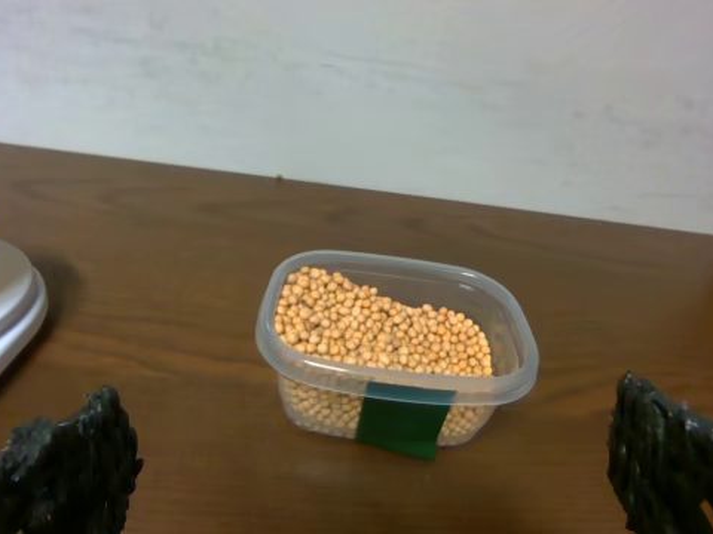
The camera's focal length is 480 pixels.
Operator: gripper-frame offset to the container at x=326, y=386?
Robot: left by 1.7 cm / down by 8.4 cm / forward by 12.2 cm
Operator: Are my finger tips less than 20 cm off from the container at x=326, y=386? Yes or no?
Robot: yes
